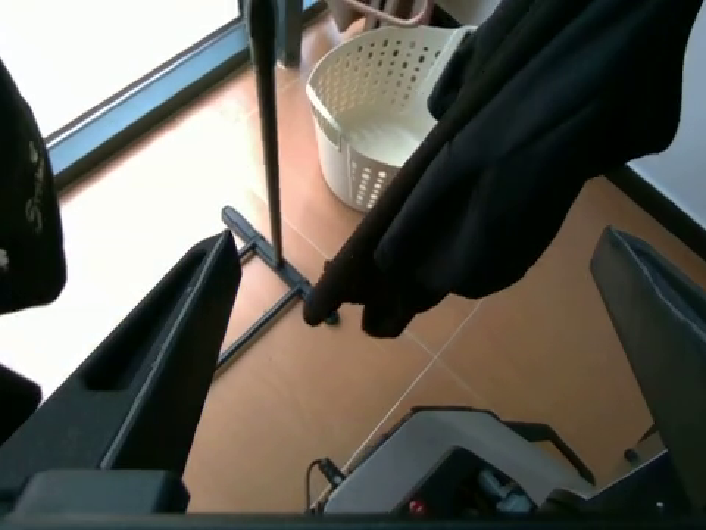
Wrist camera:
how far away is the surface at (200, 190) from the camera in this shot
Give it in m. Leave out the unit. 1.221
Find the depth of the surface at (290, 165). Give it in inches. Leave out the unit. 50.8
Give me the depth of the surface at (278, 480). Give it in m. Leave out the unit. 1.066
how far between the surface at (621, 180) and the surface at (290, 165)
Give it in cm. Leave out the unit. 102.3
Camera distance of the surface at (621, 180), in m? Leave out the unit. 1.442
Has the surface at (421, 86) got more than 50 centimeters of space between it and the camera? Yes
